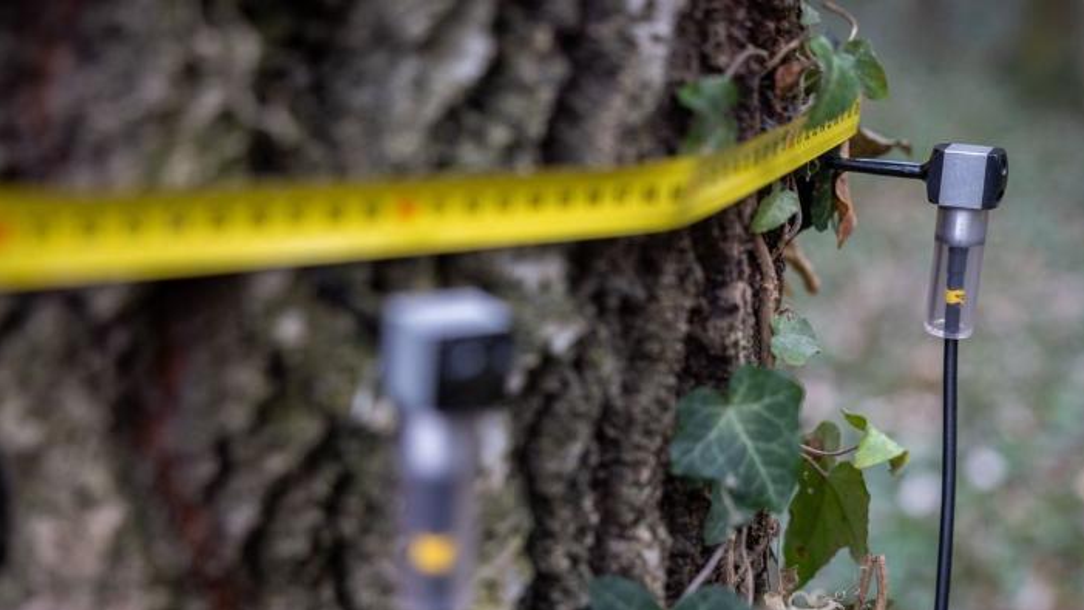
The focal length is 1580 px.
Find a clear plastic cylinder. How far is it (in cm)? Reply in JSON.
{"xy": [436, 516], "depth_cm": 36.5}
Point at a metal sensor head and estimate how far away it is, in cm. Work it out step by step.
Position in the image: (961, 230)
Endpoints: (947, 337), (970, 145)
Size in pixels = sqrt((970 - 947)**2 + (337 - 145)**2) = 193 px
Real size ~ 6.5 cm
Distance from the camera = focal length * real size / size in pixels = 1580 * 6.5 / 193 = 53.2 cm
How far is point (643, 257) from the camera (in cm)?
43.9
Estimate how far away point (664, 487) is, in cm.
46.5
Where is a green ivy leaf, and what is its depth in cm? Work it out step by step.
Position in the image: (743, 437)
Endpoints: (737, 369), (755, 508)
Size in pixels = sqrt((755 - 737)**2 + (508 - 369)**2) = 140 px
Real size ~ 4.2 cm
Distance from the camera = focal length * real size / size in pixels = 1580 * 4.2 / 140 = 47.4 cm
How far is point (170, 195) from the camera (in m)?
0.36
